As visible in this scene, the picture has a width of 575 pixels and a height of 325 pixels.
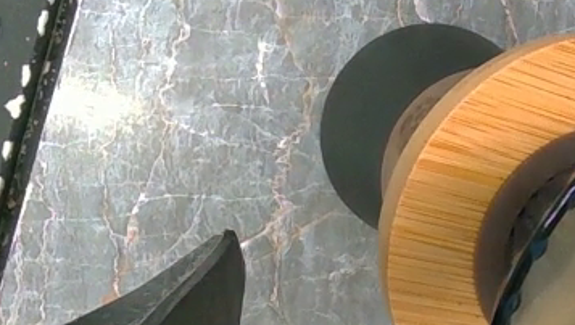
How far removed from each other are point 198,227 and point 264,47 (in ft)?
0.258

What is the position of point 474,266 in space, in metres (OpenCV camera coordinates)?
(0.042, 0.023, 0.150)

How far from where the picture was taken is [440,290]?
0.152 m

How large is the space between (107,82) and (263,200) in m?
0.076

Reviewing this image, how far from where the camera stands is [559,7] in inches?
11.24

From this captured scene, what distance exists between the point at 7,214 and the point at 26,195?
11 mm

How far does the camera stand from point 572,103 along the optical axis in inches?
5.69

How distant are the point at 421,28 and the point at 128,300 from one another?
205 mm

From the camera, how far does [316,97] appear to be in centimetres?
28.6

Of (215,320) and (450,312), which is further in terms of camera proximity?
(450,312)

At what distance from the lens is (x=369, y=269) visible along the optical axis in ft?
1.005

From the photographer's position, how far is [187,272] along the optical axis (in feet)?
0.393

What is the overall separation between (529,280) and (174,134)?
0.197 metres

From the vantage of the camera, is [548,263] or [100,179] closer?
[548,263]

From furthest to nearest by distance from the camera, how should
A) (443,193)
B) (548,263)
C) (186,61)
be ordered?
(186,61)
(443,193)
(548,263)

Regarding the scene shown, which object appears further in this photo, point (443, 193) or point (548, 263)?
point (443, 193)

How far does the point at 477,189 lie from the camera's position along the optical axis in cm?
14.7

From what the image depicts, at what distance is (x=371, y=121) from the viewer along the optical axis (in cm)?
28.6

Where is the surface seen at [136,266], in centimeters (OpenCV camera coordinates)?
(-6.0, 4.3, 29.6)

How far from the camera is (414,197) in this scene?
146mm

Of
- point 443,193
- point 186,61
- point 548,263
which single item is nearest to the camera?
point 548,263

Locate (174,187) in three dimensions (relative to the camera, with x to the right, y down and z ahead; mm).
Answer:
(-44, 10, 289)

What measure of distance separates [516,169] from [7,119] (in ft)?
0.663
